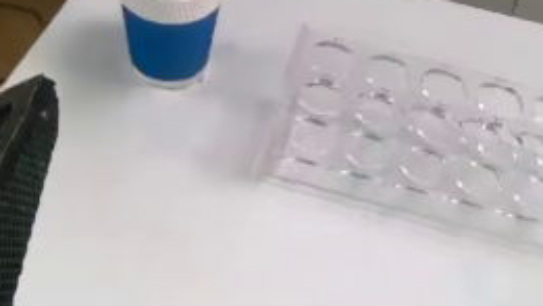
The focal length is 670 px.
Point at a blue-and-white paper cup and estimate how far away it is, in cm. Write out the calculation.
Location: (167, 21)
Edge pixels: (124, 15), (214, 33)
Size in the image = √((214 - 124)² + (33 - 15)²) = 92 px
Real size ≈ 6.2 cm
Depth = focal length × real size / size in the image = 670 × 6.2 / 92 = 45.2 cm
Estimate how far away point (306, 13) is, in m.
0.578
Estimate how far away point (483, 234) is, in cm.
44.0
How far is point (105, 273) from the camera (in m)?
0.397
